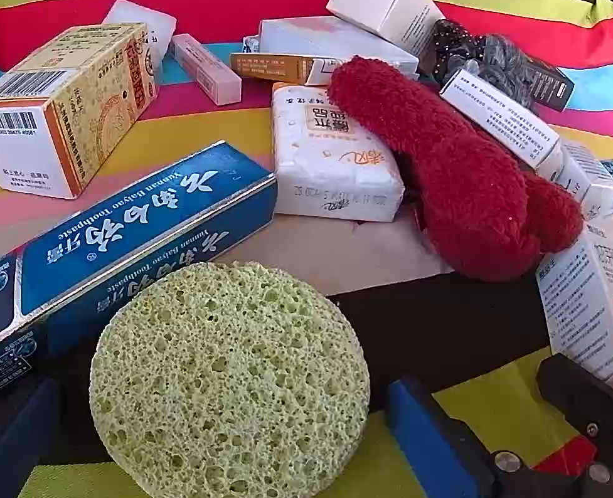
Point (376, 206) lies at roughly 6.2 inches from the camera.
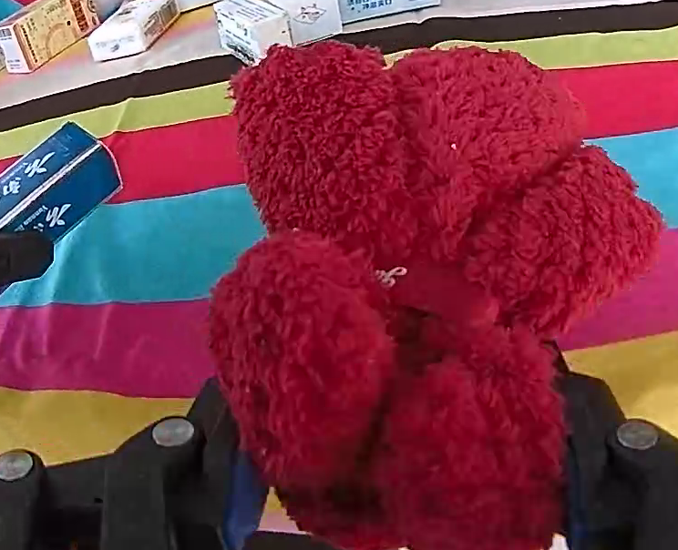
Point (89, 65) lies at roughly 16.1 inches from the camera.
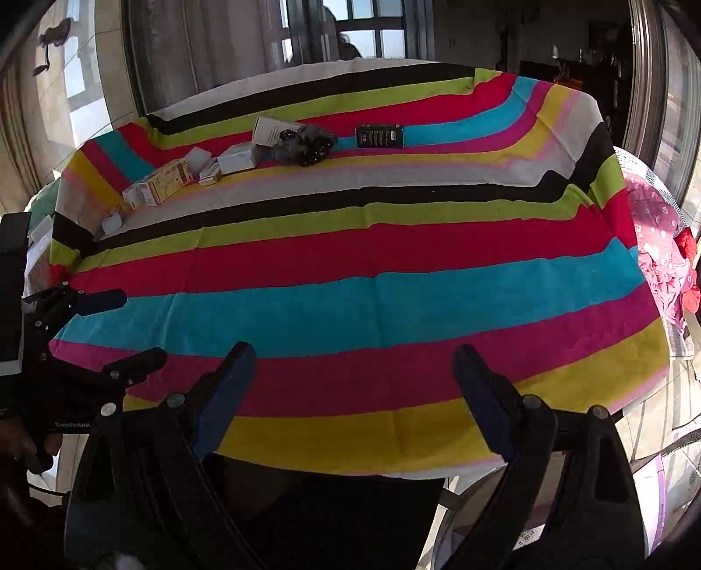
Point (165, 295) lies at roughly 8.4 inches from the camera.
